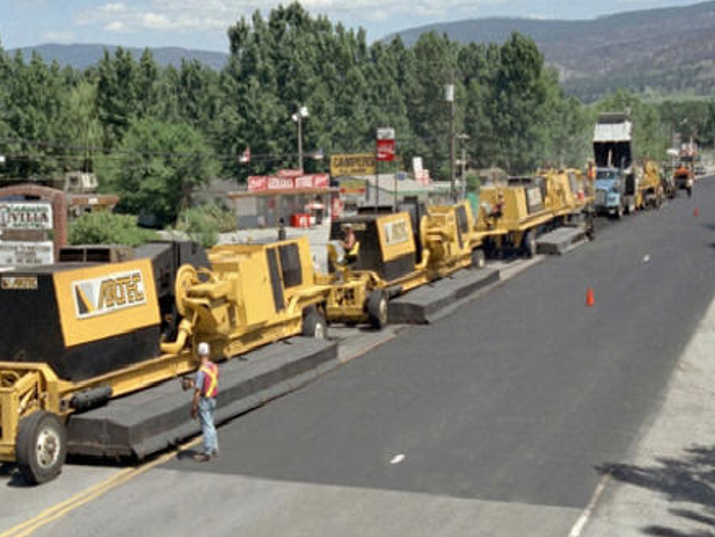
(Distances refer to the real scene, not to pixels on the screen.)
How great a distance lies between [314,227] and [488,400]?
5243 cm

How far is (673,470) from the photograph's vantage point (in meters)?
15.7

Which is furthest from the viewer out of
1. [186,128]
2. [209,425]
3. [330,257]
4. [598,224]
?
[186,128]

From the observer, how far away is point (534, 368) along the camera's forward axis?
75.1 feet

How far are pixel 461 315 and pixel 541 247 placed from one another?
49.9ft

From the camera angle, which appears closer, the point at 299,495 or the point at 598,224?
the point at 299,495

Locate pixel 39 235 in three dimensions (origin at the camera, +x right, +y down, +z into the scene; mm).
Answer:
(-10397, -1068, 33227)

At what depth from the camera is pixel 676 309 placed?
30380 mm

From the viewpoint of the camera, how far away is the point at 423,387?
21.3m

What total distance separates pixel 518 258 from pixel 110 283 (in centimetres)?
2869

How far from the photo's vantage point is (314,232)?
6804 cm

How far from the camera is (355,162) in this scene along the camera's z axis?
78.8 meters

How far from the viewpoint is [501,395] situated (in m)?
20.5

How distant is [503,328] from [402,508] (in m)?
14.3

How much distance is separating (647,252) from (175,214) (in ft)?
127

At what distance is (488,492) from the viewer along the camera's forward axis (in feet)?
47.9

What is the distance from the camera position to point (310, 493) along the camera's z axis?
1463 cm

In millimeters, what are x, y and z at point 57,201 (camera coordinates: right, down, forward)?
(-9544, -2132, 32341)

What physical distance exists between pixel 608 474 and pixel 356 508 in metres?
4.04

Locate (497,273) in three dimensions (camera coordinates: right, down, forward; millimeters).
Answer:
(4880, 170, 36165)

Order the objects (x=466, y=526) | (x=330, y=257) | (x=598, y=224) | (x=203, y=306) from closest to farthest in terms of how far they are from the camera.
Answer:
1. (x=466, y=526)
2. (x=203, y=306)
3. (x=330, y=257)
4. (x=598, y=224)

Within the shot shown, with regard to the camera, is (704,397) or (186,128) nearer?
(704,397)
